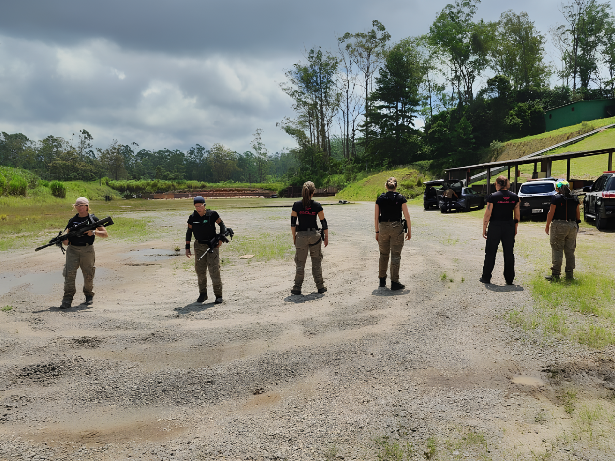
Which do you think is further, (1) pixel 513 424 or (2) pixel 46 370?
(2) pixel 46 370

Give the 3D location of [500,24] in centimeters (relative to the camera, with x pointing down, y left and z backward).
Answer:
(-3394, -3176, -6768)

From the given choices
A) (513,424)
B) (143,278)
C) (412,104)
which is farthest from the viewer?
(412,104)

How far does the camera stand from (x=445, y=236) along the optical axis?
47.9ft

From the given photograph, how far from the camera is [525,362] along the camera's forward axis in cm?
469

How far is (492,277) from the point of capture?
8.41 m

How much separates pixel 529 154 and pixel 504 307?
4141 centimetres

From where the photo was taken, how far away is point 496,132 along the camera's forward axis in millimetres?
54292

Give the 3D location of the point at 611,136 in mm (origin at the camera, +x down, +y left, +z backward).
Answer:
(-7947, -25586, -34870)

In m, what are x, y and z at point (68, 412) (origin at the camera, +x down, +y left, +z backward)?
(1.76, 2.31, -3.87)

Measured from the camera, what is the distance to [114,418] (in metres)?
3.75

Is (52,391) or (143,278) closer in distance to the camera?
(52,391)

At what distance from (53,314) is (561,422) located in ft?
24.1

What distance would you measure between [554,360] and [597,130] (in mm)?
42657

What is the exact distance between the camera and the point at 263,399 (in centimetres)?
403

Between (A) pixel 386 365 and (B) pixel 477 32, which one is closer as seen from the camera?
(A) pixel 386 365

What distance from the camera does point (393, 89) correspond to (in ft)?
186

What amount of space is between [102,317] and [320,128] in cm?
6608

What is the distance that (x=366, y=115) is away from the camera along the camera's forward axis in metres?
58.8

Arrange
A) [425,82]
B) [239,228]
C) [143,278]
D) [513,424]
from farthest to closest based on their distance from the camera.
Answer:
[425,82] > [239,228] > [143,278] > [513,424]

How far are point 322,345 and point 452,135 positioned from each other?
2066 inches

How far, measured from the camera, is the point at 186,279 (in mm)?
9398

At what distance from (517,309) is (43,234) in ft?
61.8
